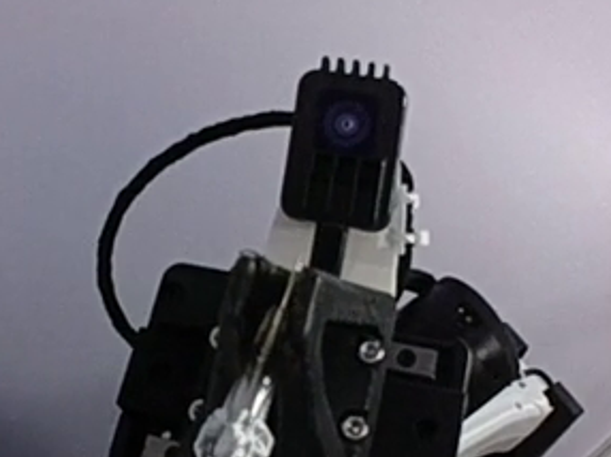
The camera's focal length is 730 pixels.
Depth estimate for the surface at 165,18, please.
25.8in
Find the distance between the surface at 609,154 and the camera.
27.2in
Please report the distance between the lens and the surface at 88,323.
26.2in
